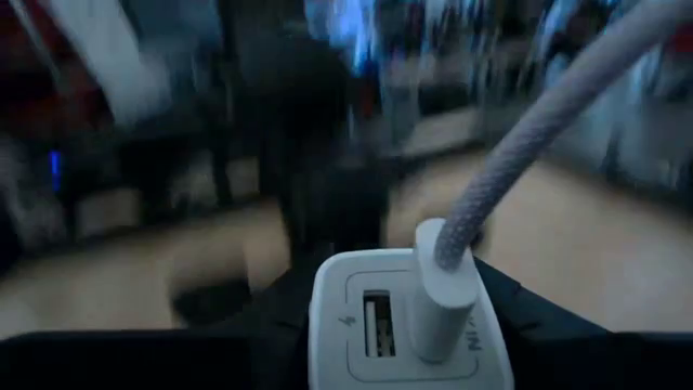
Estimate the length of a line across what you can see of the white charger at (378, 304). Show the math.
Actual size ≈ 3.5 cm
Opposite edges: (311, 304), (491, 304)
Size in the image = 491 − 311 = 180 px
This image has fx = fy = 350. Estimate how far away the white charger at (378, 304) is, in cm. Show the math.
Distance from the camera = focal length × actual size / size in the image = 350 × 3.5 / 180 = 6.8 cm
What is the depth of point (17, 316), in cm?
36.2
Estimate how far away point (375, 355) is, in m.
0.064
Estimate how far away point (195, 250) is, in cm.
42.0
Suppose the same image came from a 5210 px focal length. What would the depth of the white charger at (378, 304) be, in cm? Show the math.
Distance from the camera = focal length × actual size / size in the image = 5210 × 3.5 / 180 = 101.3 cm
